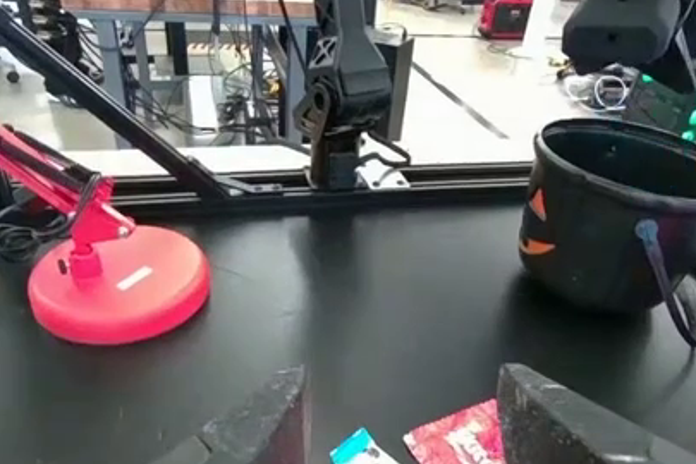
Tell me which way the red candy at 454,445 should move sideways to be centred in the frame. -> left
Toward the black bucket at 638,250: must the red candy at 454,445 shift left or right in the frame? -> right
To be placed on the red candy at 454,445, does the black bucket at 638,250 have to go down or up in the frame? -> down
